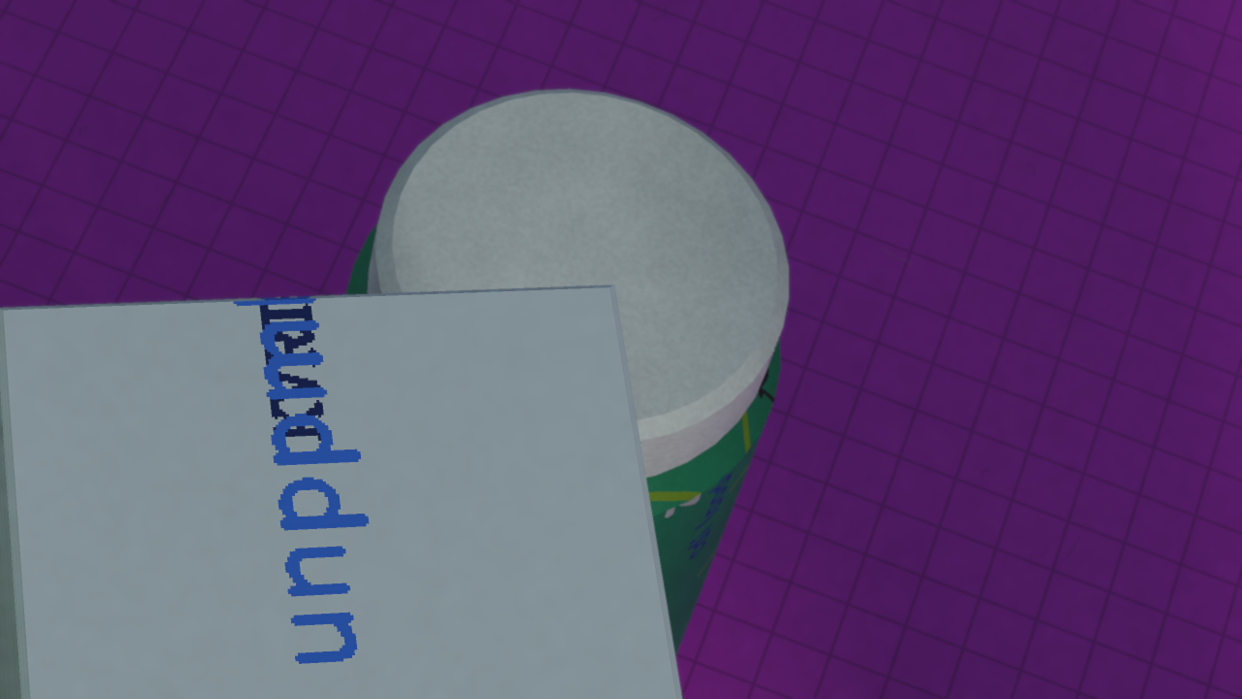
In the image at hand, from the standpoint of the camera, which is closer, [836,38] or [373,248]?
[373,248]

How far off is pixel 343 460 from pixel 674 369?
0.120 meters

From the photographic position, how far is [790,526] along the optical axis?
0.634 m

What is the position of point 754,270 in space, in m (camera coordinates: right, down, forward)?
(0.018, -0.010, 0.505)

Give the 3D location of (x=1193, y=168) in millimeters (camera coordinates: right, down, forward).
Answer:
(103, -33, 686)

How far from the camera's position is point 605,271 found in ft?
1.645

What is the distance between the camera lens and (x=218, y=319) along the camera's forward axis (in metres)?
0.386

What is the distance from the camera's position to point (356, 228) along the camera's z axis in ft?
2.136

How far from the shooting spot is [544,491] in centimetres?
38.2

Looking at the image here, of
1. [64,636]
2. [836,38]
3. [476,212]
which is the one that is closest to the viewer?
[64,636]

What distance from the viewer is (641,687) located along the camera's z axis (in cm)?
37.3

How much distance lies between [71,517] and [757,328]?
14.8 centimetres

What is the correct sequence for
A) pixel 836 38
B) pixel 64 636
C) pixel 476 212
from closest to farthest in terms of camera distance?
pixel 64 636, pixel 476 212, pixel 836 38

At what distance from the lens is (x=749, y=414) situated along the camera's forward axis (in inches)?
20.26

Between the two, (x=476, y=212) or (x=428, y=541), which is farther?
(x=476, y=212)

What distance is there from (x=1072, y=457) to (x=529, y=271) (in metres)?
0.177

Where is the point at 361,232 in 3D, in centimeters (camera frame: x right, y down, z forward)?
(-4.4, -2.0, 65.1)

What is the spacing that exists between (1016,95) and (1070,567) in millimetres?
96

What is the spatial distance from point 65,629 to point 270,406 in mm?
32

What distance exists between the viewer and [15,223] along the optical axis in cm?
64.1

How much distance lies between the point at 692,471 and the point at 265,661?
5.83 inches

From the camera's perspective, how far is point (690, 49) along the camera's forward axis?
682 mm
